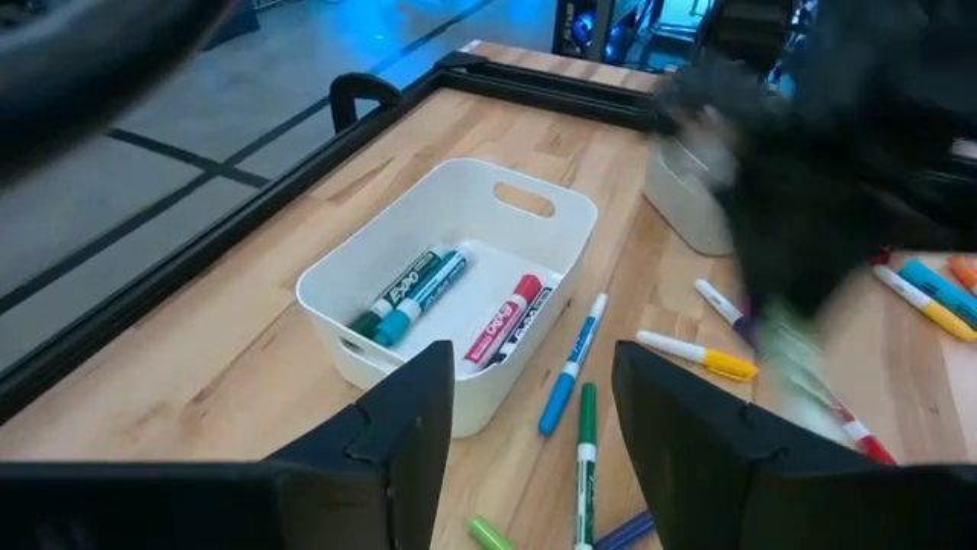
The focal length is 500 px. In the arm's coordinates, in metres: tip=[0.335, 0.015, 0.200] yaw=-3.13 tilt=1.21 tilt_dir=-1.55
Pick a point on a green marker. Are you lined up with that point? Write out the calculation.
Green marker: at (588, 394)
Going straight down, the gripper lands: below the image
Error right in the image ≈ 0.055 m
Error up in the image ≈ 0.137 m
Image right, in the arm's axes = (cos(yaw), sin(yaw)) = (cos(-3.13), sin(-3.13)) = (-1.000, -0.012)
Image up, in the arm's axes = (-sin(yaw), cos(yaw)) = (0.012, -1.000)
Move = error right · image right + error up · image up = 0.055 · (-1.000, -0.012) + 0.137 · (0.012, -1.000) = (-0.053, -0.138) m
Goal = tip + move = (0.335, 0.015) + (-0.053, -0.138) = (0.282, -0.123) m
Distance to move = √((-0.053)² + (-0.138)²) = 0.148 m
Lined up (within 0.02 m)? 0.148 ≥ 0.02, so no
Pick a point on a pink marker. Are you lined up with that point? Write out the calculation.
Pink marker: at (504, 321)
Going straight down, the gripper lands: below the image
Error right in the image ≈ -0.004 m
Error up in the image ≈ 0.194 m
Image right, in the arm's axes = (cos(yaw), sin(yaw)) = (cos(-3.13), sin(-3.13)) = (-1.000, -0.012)
Image up, in the arm's axes = (-sin(yaw), cos(yaw)) = (0.012, -1.000)
Move = error right · image right + error up · image up = -0.004 · (-1.000, -0.012) + 0.194 · (0.012, -1.000) = (0.006, -0.194) m
Goal = tip + move = (0.335, 0.015) + (0.006, -0.194) = (0.341, -0.179) m
Distance to move = √(0.006² + (-0.194)²) = 0.194 m
Lined up (within 0.02 m)? 0.194 ≥ 0.02, so no
